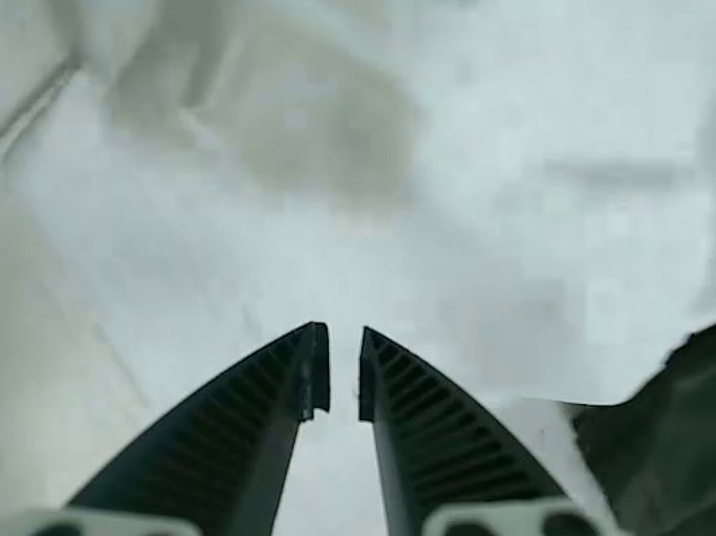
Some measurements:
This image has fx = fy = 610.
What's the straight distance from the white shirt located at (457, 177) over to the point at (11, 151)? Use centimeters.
10.8 cm
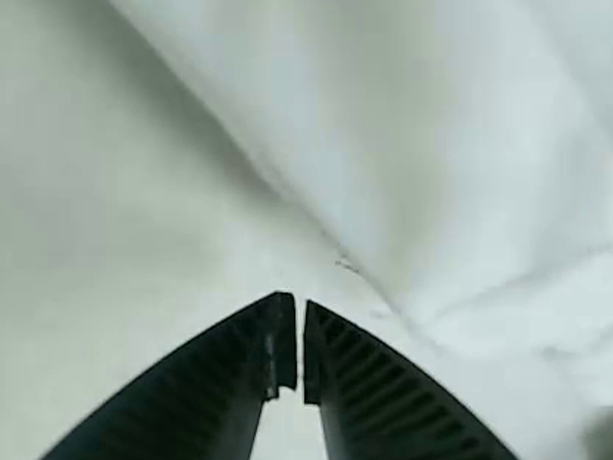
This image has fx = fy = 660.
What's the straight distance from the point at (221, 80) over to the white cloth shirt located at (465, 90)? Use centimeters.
4.8 cm
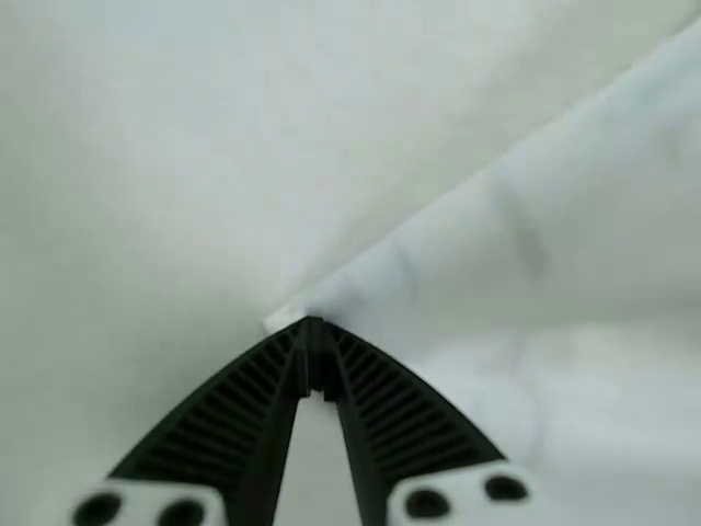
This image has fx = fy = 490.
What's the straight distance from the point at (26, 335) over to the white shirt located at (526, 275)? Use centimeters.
12.2 cm
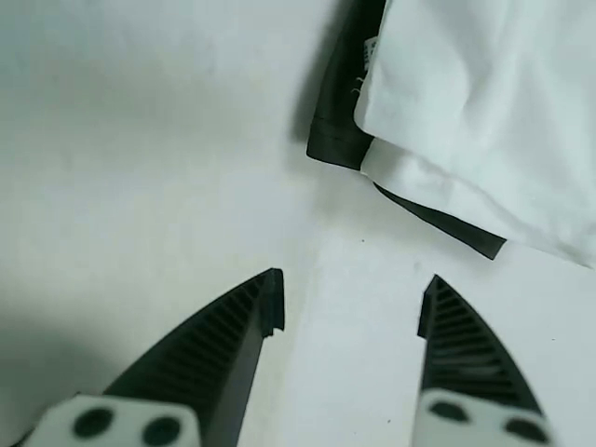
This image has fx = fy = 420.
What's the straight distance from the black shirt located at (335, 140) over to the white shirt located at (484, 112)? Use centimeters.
6.3 cm
